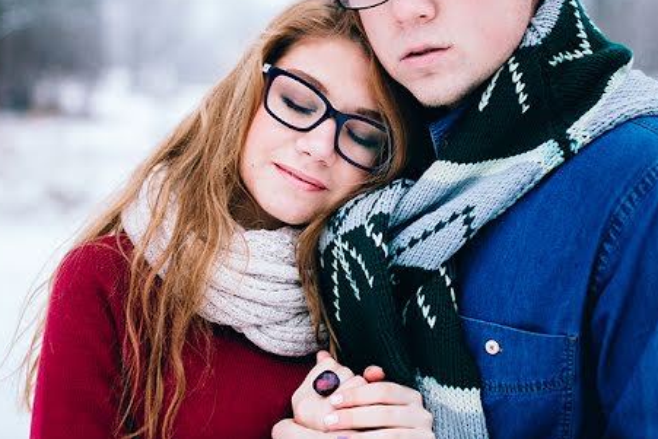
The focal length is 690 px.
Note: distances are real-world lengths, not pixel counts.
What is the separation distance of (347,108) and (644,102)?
2.25 feet

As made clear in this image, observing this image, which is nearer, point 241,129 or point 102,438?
point 102,438

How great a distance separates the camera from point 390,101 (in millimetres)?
1755

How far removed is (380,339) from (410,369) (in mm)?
90

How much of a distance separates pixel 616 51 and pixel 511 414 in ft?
2.55

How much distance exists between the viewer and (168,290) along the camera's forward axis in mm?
1540

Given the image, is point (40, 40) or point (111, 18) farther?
point (111, 18)

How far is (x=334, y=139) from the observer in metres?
1.70

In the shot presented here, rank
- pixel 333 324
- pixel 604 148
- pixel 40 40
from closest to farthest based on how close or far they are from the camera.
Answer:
pixel 604 148, pixel 333 324, pixel 40 40

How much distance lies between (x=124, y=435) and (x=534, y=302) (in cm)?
89

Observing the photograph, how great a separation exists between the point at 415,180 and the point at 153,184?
26.2 inches

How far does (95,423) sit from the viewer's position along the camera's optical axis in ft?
4.61

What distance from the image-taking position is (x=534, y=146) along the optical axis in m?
1.39

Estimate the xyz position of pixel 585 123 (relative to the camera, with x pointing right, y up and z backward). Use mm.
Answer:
(498, 187, -1360)

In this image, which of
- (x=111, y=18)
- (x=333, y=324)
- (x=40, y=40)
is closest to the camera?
(x=333, y=324)

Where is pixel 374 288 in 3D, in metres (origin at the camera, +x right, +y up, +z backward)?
(0.10, -0.15, -1.47)

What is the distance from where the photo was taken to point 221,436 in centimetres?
152

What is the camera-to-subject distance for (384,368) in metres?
1.49

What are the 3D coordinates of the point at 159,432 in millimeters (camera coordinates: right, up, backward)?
(-366, -460, -1485)

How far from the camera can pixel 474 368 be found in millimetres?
1385

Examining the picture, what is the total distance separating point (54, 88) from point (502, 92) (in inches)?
953

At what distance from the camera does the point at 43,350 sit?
1518 mm

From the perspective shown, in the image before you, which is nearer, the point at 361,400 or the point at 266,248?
the point at 361,400
